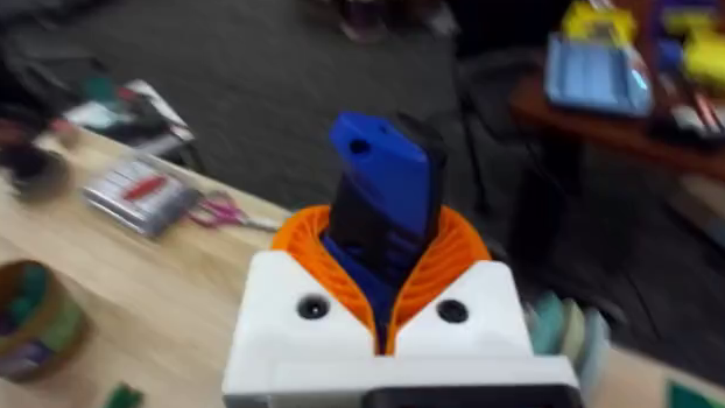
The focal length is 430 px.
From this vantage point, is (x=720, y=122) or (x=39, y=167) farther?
(x=720, y=122)

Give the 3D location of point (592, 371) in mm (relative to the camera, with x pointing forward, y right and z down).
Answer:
(486, 264, 192)

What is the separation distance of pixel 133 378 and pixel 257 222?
1.005ft

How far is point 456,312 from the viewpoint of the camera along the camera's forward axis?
0.443 feet

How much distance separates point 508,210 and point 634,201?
57.0 cm

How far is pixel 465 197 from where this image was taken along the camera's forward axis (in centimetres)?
201.4

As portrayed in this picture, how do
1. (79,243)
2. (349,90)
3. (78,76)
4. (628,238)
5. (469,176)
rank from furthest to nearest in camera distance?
(78,76), (349,90), (469,176), (628,238), (79,243)

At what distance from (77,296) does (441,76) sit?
2.527m

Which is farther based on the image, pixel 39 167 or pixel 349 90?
pixel 349 90

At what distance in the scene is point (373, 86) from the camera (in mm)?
2749

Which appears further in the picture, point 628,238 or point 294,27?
point 294,27

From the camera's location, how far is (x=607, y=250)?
1.736 meters

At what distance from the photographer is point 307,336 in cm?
12.4

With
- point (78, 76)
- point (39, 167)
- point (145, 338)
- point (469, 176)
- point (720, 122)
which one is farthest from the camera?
point (78, 76)

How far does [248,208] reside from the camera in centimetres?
83.2

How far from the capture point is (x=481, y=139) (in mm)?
2297

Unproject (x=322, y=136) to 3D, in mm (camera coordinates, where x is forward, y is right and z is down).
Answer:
(2408, -226, -380)

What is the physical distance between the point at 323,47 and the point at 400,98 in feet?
3.030

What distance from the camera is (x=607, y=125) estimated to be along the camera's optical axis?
44.39 inches

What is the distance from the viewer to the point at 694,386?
53.8 centimetres

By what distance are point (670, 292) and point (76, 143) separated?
6.483ft

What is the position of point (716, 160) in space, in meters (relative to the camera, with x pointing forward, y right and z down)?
(0.991, 0.838, -0.104)

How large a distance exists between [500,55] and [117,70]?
105.49 inches
